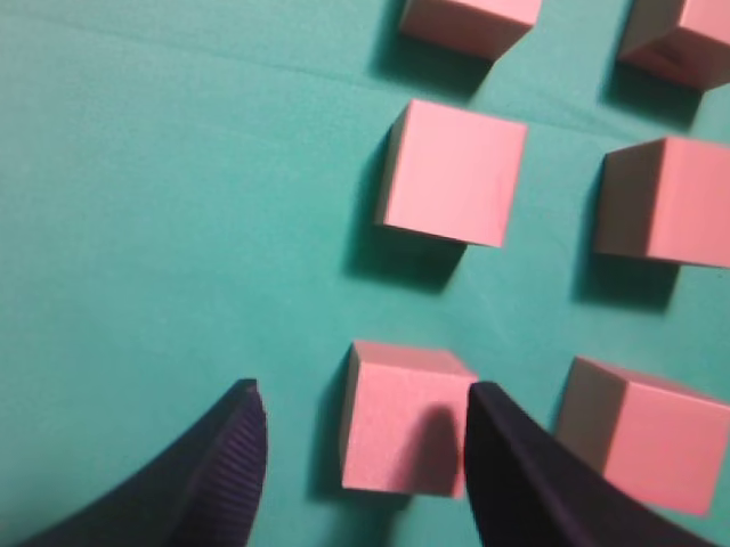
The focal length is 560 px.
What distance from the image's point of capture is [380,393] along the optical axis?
0.136 metres

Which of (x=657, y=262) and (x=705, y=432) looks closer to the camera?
(x=705, y=432)

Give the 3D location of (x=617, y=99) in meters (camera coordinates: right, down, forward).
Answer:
(0.075, -0.046, 0.168)

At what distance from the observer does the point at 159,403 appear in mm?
161

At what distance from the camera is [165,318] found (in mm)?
160

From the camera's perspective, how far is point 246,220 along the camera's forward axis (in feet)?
0.525

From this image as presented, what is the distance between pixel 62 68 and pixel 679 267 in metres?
0.187

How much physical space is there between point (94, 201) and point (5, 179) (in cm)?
2.4

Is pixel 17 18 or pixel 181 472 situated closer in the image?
pixel 181 472

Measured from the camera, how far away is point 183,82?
15.8 centimetres

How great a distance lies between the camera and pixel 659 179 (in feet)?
0.461

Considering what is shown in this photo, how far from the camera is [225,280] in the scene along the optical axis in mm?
160

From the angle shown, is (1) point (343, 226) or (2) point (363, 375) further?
(1) point (343, 226)

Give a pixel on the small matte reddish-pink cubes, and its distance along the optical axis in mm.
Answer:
(453, 172), 135 mm

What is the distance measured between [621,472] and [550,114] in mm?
100

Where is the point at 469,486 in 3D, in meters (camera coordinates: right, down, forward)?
(0.021, 0.047, 0.114)

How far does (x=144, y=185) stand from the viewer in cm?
15.8

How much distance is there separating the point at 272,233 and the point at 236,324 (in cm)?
2.8
